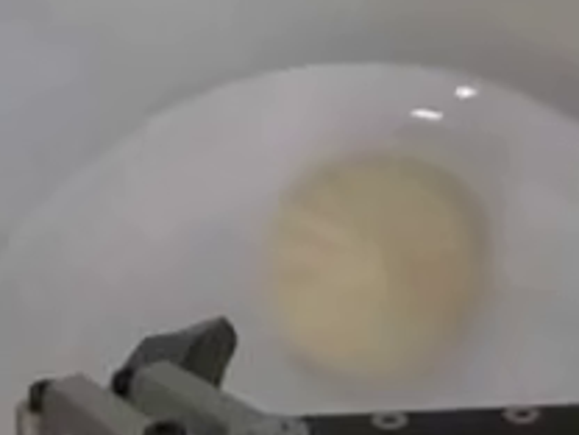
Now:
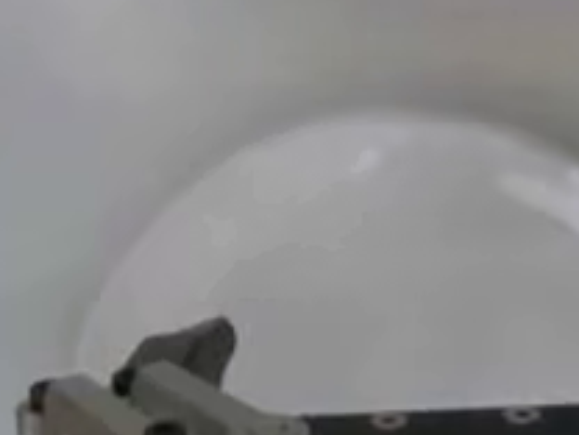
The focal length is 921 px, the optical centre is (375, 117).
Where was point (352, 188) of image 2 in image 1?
[395, 154]
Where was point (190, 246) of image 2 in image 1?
[181, 173]
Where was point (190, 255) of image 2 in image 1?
[179, 183]
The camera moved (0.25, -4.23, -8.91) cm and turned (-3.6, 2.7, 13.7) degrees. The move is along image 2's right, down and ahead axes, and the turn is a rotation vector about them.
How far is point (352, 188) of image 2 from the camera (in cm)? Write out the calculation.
In image 1: (395, 154)
Lens distortion: small
Without the rotation = (395, 154) rotated by (3.6, -2.7, -13.7) degrees = (353, 96)
Shift in y = 96 - 188 = -92 px
Pixels from centre = 96 - 117 = -21 px
Depth = (focal length · move down - pixels from centre · move ahead) / shift = (921 · (-4.23) - (-21) · (-8.91)) / (-92) = (-3895.83 - 187.11) / (-92) = -4082.94 / (-92) = 44.4 cm
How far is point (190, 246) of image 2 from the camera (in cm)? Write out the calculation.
In image 1: (181, 173)
Lens distortion: small
Without the rotation = (181, 173) rotated by (3.6, -2.7, -13.7) degrees = (148, 166)
Shift in y = 166 - 246 = -80 px
Pixels from centre = 166 - 117 = 49 px
Depth = (focal length · move down - pixels from centre · move ahead) / shift = (921 · (-4.23) - 49 · (-8.91)) / (-80) = (-3895.83 - (-436.59)) / (-80) = -3459.24 / (-80) = 43.2 cm
